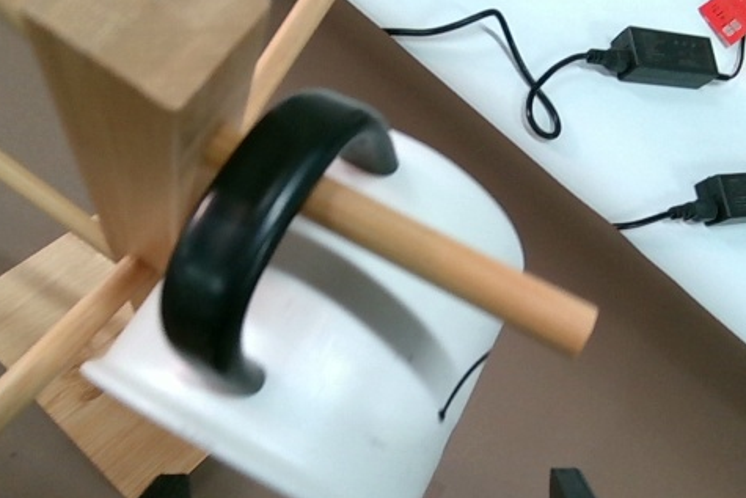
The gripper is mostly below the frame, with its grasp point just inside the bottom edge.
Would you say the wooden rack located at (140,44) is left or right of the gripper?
left

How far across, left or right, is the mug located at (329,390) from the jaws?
7 mm left

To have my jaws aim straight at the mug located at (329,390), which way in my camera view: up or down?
up

